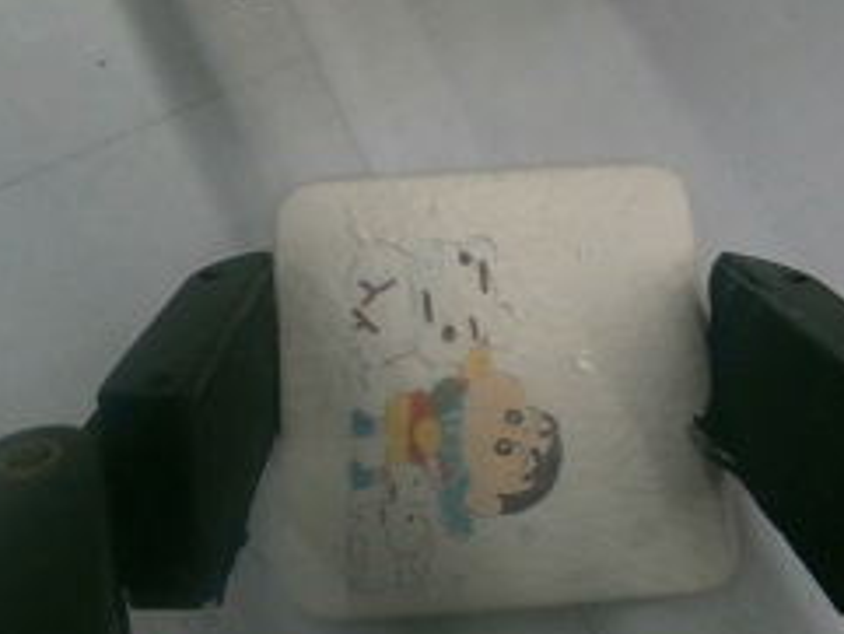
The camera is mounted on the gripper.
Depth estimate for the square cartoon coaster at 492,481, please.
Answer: 85 mm
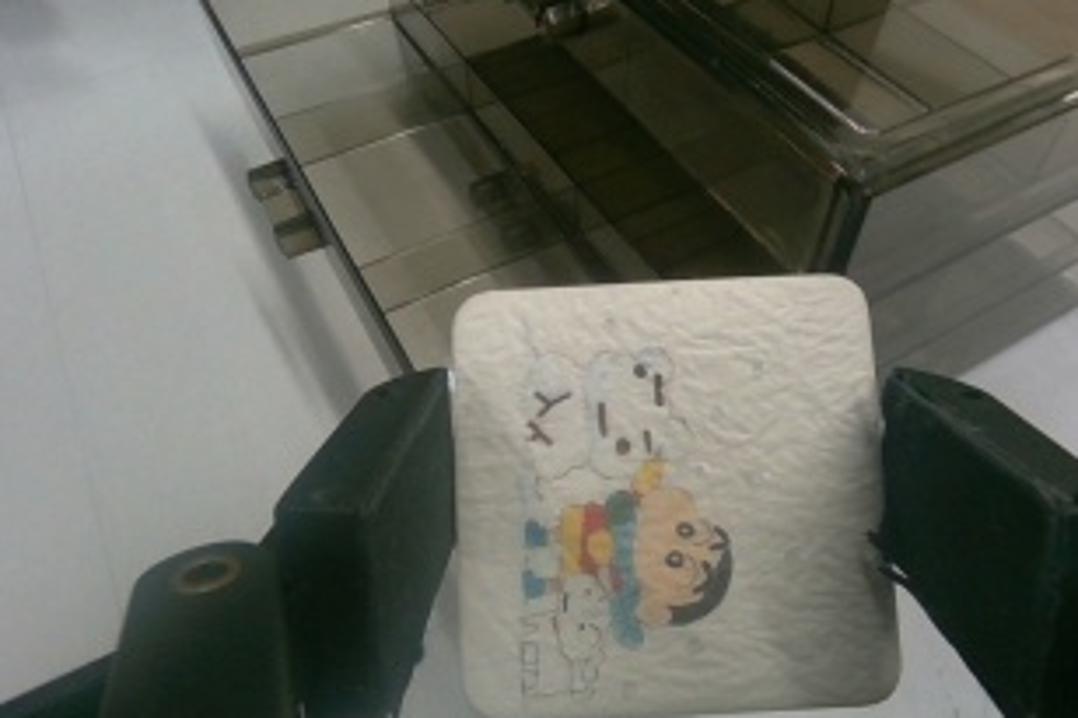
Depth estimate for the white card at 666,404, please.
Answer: 93 mm
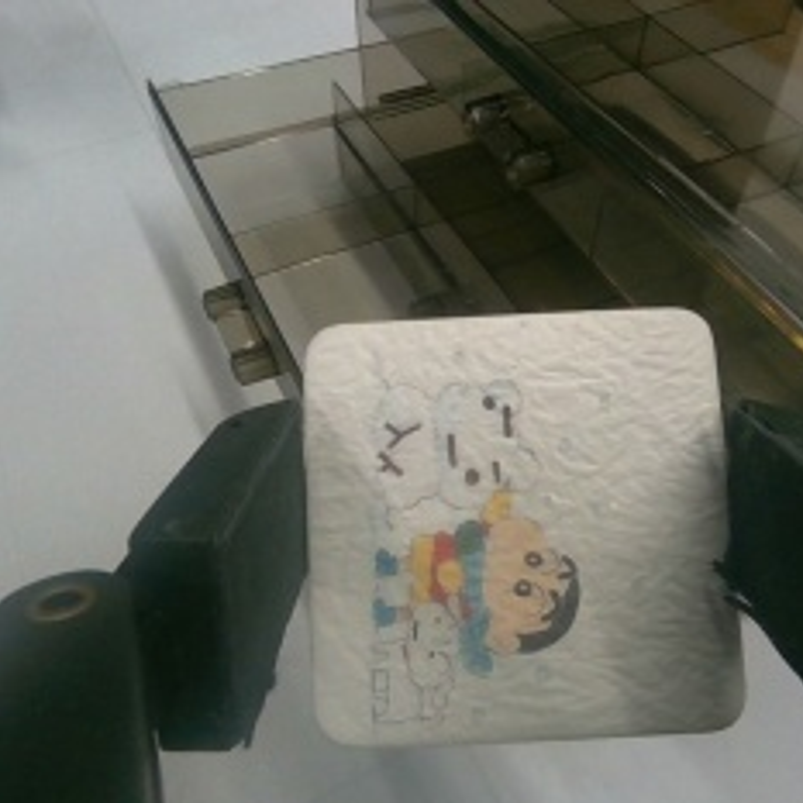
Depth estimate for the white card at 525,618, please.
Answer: 86 mm
